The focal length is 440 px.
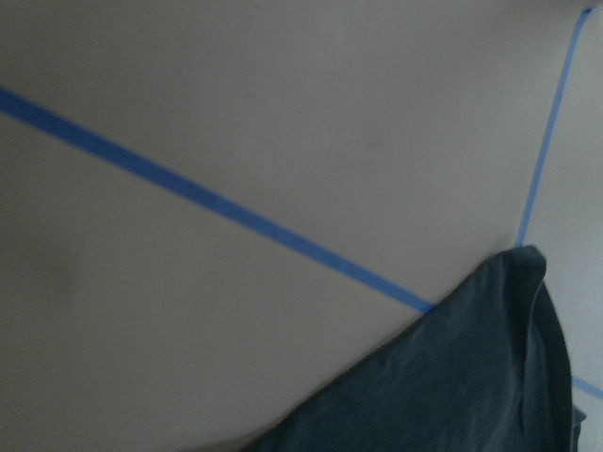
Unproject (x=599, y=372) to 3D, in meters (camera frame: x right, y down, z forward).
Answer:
(0.280, 0.135, 0.409)

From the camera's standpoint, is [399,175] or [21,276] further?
[399,175]

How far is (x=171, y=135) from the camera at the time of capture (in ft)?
0.656

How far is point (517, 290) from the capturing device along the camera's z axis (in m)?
0.337

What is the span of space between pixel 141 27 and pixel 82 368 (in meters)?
0.150

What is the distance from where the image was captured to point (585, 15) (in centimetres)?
37.2

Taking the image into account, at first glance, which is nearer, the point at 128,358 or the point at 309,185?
the point at 128,358

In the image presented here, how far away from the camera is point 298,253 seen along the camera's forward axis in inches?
9.35

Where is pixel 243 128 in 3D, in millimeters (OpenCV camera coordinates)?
(-29, -50, 218)

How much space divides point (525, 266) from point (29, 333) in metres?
0.326

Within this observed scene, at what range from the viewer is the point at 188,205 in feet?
0.674

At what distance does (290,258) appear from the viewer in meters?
0.235

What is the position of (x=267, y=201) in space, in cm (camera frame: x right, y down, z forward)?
(-1.8, -1.4, 22.6)

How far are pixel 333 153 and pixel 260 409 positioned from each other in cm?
14.3

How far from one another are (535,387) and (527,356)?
33 mm

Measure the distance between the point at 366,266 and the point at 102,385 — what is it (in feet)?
0.496

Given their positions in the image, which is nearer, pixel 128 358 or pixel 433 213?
pixel 128 358

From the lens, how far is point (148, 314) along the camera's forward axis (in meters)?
0.199

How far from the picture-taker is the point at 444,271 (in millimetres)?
296

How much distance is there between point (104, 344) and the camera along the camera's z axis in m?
0.189

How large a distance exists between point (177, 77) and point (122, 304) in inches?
4.15

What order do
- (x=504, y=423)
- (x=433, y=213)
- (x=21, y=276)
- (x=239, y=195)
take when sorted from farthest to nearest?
(x=504, y=423)
(x=433, y=213)
(x=239, y=195)
(x=21, y=276)

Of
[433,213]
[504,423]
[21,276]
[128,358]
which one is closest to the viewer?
[21,276]
